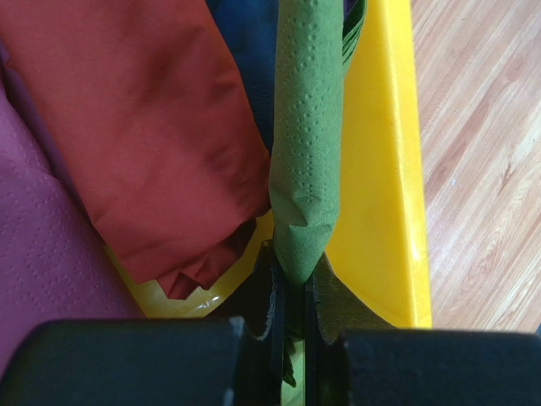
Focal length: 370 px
### How far from the camera would you say the folded green paper napkin near (307,144) is?
0.083 meters

### In three-dimensional space, how far apart are the dark red napkin near (145,127) and the spot at (75,245)?
0.038 meters

### i need the depth for the spot at (6,233)
0.088 meters

### How far away does the spot at (131,20) sit from the point where this was shot?
0.084 meters

### Any idea how far the folded green paper napkin near (307,144) is from the spot at (69,103)?
0.054 meters

### distance camera the dark red napkin near (145,127)
0.091 meters

